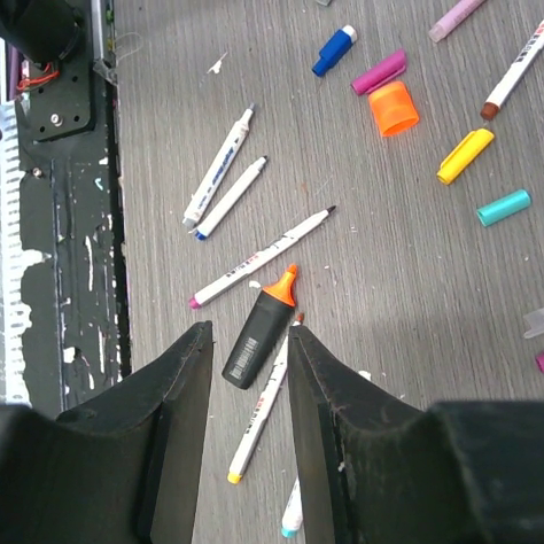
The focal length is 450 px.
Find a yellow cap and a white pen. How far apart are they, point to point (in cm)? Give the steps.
Yellow cap: pixel (476, 139), depth ~ 29.9 cm
White pen: pixel (236, 136), depth ~ 36.0 cm
Offset across the image ~ 16.4 cm
Depth offset = 36.0 - 29.9 = 6.1 cm
Distance = sqrt(offset across the image**2 + depth offset**2) = sqrt(16.4**2 + 6.1**2) = 17.5 cm
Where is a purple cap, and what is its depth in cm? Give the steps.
Location: (393, 64)
Opposite edges: (355, 91), (405, 57)
Span in the image = sqrt((405 - 355)**2 + (91 - 57)**2) = 60 px
True span ~ 4.1 cm
Depth = focal length * true span / span in the image = 450 * 4.1 / 60 = 30.7 cm
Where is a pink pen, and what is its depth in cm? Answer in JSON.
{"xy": [447, 24], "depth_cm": 31.4}
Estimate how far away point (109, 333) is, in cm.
39.0
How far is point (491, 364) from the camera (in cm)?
29.3
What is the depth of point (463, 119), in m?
0.313
